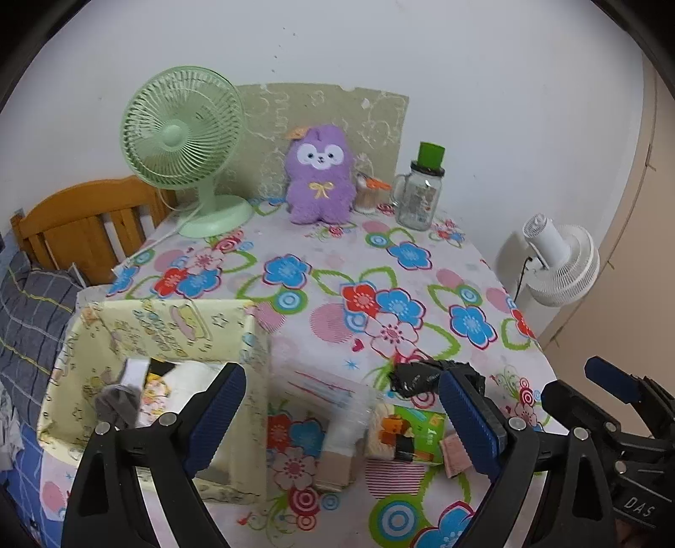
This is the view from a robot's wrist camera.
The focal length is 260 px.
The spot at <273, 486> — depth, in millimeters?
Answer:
176 millimeters
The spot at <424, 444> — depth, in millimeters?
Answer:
195 millimeters
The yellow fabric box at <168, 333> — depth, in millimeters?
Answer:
207 millimeters
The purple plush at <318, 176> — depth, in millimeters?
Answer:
459 millimeters
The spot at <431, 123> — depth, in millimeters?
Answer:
492 millimeters
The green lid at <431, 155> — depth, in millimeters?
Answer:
429 millimeters
